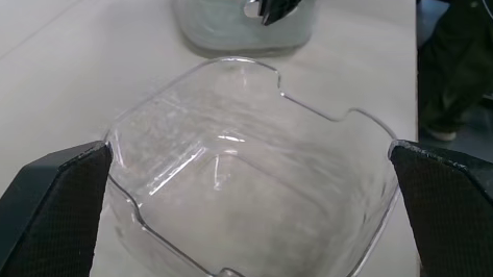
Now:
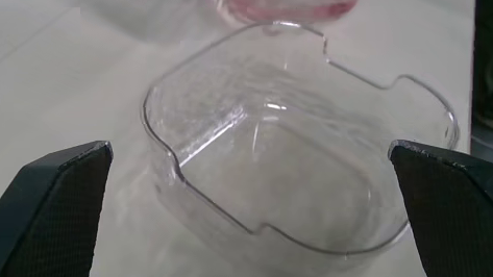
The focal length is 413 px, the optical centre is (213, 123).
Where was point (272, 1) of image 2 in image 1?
[227, 35]
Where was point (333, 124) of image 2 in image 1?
[289, 156]
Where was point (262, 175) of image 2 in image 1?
[222, 211]
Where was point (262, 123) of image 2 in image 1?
[221, 156]
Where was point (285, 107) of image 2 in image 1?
[243, 139]
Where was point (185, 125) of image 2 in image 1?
[144, 164]
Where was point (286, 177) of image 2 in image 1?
[245, 212]
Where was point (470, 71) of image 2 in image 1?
[415, 99]
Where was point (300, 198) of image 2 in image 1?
[260, 233]
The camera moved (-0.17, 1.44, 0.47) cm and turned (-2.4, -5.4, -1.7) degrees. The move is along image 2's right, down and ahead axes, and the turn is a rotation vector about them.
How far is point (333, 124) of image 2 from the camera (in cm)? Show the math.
In image 1: (289, 156)
Lens distortion: small
Corrected for the turn = (289, 156) rotated by (2.4, 5.4, 1.7) degrees = (329, 142)
Disparity in y = 142 − 124 = 18 px
Pixels from centre = 142 − 123 = 19 px
Depth = (focal length × move down − pixels from centre × move ahead) / disparity = (413 × 1.44 − 19 × 0.47) / 18 = (594.72 − 8.93) / 18 = 585.79 / 18 = 32.5 cm
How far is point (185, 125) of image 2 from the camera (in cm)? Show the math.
In image 1: (144, 164)
Lens distortion: small
Corrected for the turn = (144, 164) rotated by (2.4, 5.4, 1.7) degrees = (183, 145)
Disparity in y = 145 − 125 = 20 px
Pixels from centre = 145 − 123 = 22 px
Depth = (focal length × move down − pixels from centre × move ahead) / disparity = (413 × 1.44 − 22 × 0.47) / 20 = (594.72 − 10.34) / 20 = 584.38 / 20 = 29.2 cm
